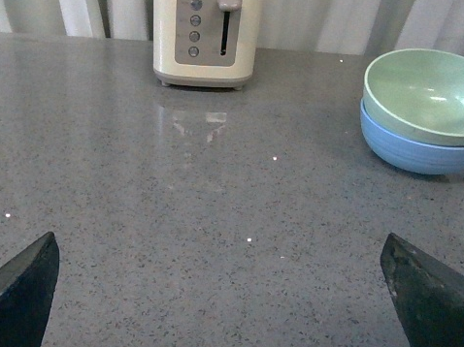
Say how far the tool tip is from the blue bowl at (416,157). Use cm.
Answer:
approximately 35.5 cm
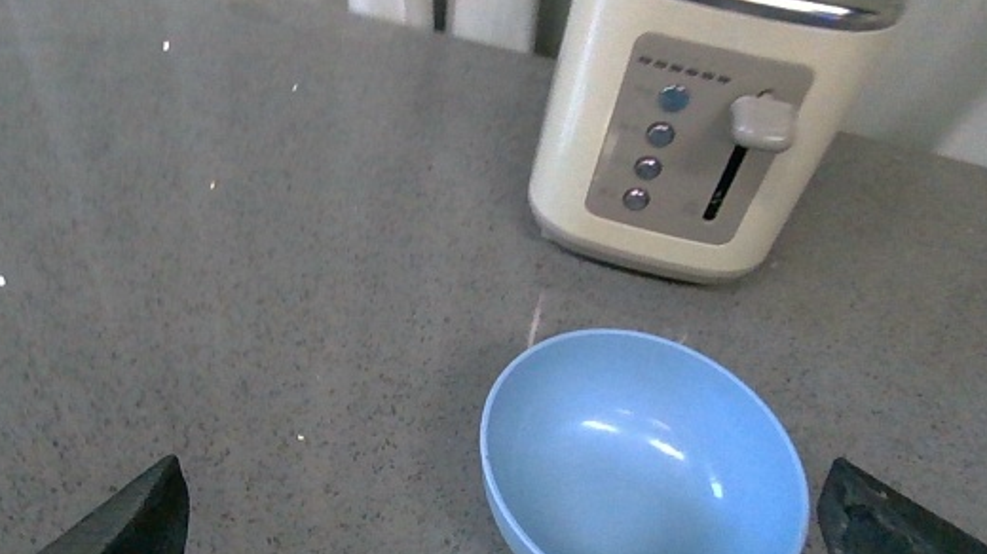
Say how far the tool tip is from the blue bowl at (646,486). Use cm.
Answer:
approximately 27.3 cm
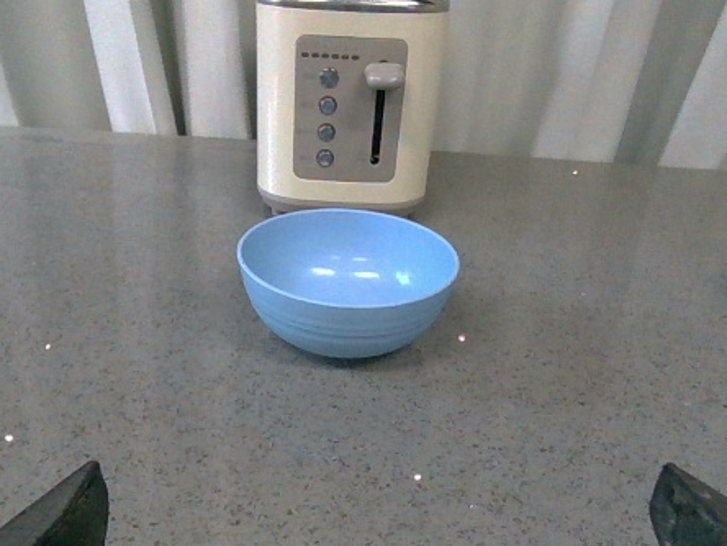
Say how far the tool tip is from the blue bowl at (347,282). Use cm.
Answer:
approximately 35.5 cm
